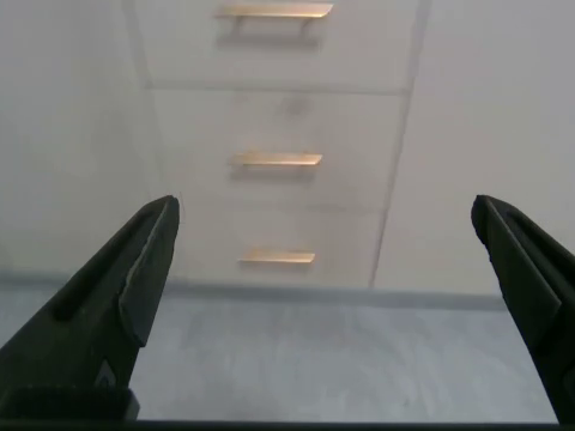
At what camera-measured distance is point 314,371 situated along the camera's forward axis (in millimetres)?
827

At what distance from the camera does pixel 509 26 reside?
1.772 feet

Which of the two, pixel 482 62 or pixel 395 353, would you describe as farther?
pixel 395 353

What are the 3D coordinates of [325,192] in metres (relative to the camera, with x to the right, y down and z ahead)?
(0.072, -0.044, 0.741)

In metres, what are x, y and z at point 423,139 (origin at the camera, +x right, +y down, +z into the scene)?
(0.234, -0.131, 0.661)

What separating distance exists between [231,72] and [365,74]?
0.208m

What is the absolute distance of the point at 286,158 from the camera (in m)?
0.693

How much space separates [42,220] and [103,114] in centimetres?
33.6

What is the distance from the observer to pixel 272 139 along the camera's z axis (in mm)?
675

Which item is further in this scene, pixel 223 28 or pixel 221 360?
pixel 221 360

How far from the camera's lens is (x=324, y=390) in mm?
797

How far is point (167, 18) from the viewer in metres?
0.560

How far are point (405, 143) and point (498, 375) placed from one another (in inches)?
21.54

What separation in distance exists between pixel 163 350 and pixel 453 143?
0.742m

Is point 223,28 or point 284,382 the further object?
point 284,382

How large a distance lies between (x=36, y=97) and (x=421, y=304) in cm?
90.1

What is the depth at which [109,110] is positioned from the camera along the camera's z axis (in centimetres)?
66.0

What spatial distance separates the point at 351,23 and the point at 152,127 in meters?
0.366

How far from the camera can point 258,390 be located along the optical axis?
800 mm

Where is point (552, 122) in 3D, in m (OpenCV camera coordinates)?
(0.442, -0.155, 0.628)

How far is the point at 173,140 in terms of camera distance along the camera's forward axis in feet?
2.255
